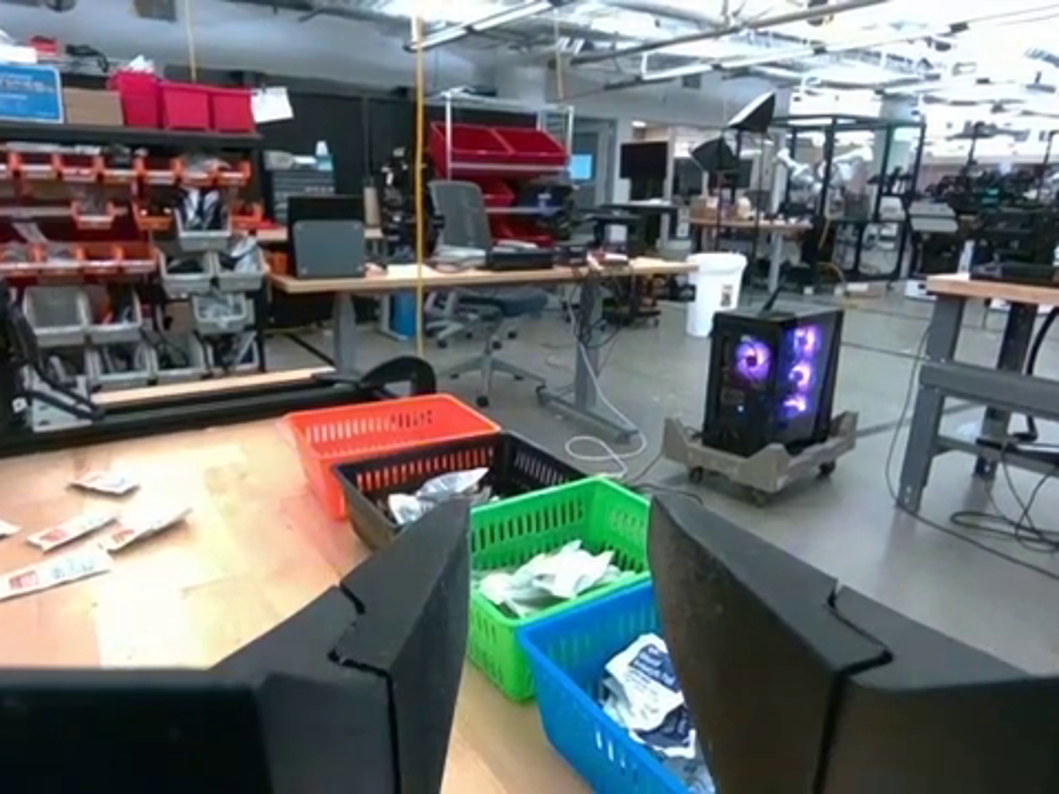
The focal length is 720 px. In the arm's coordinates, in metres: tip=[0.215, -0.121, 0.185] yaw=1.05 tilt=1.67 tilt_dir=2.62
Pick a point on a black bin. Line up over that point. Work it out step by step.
Black bin: pixel (526, 470)
Going straight down, the gripper lands: below the picture
Gap right in the picture ≈ 0.021 m
Gap up in the picture ≈ 0.421 m
Picture right, in the arm's axes = (cos(yaw), sin(yaw)) = (cos(1.05), sin(1.05)) = (0.498, 0.867)
Picture up, in the arm's axes = (-sin(yaw), cos(yaw)) = (-0.867, 0.498)
Move = gap right * picture right + gap up * picture up = 0.021 * (0.498, 0.867) + 0.421 * (-0.867, 0.498) = (-0.355, 0.228) m
Target = tip + move = (0.215, -0.121) + (-0.355, 0.228) = (-0.140, 0.107) m
Distance to move = sqrt((-0.355)^2 + 0.228^2) = 0.422 m
Lined up already (within 0.02 m)? 0.422 >= 0.02, so no
